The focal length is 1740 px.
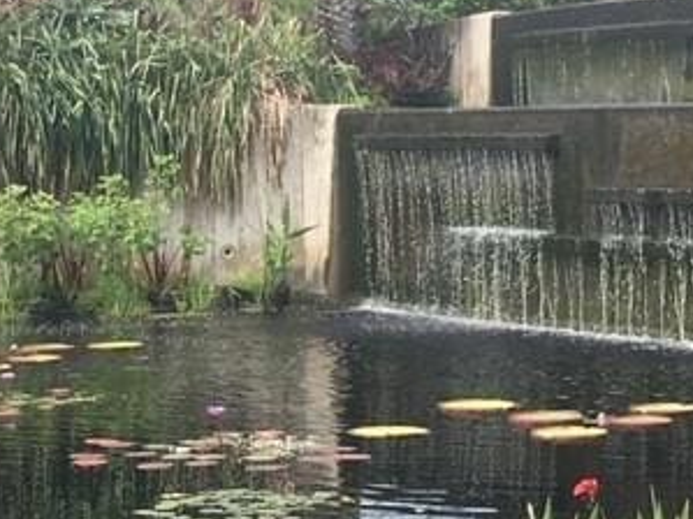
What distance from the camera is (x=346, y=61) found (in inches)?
618

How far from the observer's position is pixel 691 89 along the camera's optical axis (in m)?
12.3

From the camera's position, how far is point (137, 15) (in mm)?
13375

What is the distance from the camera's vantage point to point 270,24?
13.7m

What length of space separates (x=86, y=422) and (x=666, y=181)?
13.9 feet

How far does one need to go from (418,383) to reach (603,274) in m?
2.52

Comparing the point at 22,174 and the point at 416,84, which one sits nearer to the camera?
the point at 22,174

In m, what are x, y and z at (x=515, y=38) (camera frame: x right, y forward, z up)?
(1.40, 14.38, 1.84)

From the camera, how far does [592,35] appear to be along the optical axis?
13.1 m

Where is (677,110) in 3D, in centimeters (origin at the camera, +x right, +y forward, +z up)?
(190, 994, 86)

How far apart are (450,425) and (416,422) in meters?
0.17

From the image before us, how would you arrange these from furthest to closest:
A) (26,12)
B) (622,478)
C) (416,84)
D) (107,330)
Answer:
(416,84) → (26,12) → (107,330) → (622,478)

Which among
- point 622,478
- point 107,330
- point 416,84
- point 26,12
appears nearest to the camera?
point 622,478

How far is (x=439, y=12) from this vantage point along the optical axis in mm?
17274

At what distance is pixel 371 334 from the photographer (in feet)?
33.6

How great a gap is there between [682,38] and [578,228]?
2.45m

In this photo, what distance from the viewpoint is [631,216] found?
10.2m

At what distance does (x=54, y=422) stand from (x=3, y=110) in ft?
18.2

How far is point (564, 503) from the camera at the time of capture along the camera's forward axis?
540 centimetres

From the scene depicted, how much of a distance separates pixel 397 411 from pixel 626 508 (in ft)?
7.09

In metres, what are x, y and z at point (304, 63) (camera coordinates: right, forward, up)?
(-0.32, 13.23, 1.50)

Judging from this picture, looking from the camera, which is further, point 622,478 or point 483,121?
point 483,121

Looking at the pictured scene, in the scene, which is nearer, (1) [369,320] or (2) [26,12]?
(1) [369,320]
